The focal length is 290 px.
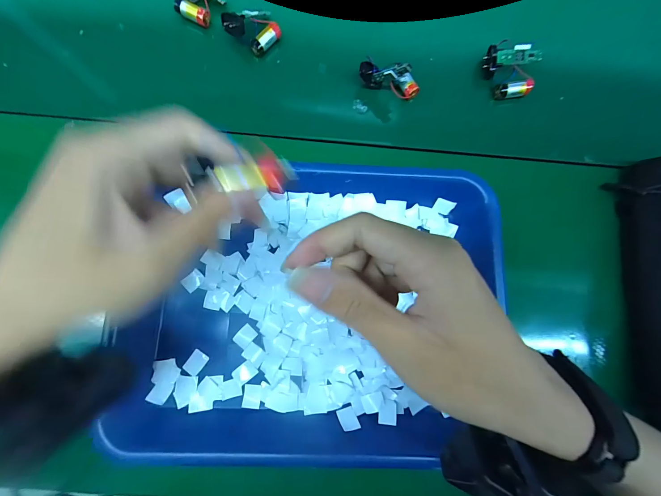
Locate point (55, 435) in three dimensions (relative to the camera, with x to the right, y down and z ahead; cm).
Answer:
(-15.1, 10.3, 16.1)

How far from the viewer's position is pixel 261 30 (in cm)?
31.7

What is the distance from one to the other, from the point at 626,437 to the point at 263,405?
0.786 ft

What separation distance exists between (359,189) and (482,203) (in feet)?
0.381

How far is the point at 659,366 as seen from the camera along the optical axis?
0.839ft

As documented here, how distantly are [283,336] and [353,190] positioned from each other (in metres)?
0.152

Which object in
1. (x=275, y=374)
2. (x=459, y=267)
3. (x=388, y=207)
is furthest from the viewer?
(x=388, y=207)

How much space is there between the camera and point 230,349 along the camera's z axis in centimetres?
26.9

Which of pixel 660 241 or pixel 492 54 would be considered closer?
pixel 660 241

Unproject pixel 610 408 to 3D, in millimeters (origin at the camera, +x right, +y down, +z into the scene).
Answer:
(142, 82, 148)

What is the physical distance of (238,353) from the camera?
267mm

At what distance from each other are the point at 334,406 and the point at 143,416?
6.30 inches

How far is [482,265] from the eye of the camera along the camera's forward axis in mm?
272

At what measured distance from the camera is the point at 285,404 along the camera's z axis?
0.260 meters

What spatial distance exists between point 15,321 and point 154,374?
165 millimetres

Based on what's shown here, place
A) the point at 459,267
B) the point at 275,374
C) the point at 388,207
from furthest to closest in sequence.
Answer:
the point at 388,207
the point at 275,374
the point at 459,267

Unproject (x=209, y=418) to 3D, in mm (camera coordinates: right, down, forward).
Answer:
(-106, 149, 257)

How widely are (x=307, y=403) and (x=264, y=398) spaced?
0.127 ft

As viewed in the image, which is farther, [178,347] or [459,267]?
[178,347]

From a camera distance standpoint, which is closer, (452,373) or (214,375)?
(452,373)

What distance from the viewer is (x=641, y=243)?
0.945ft

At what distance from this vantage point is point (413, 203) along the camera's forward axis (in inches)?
11.66

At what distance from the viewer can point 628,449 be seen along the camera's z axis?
13.8 centimetres
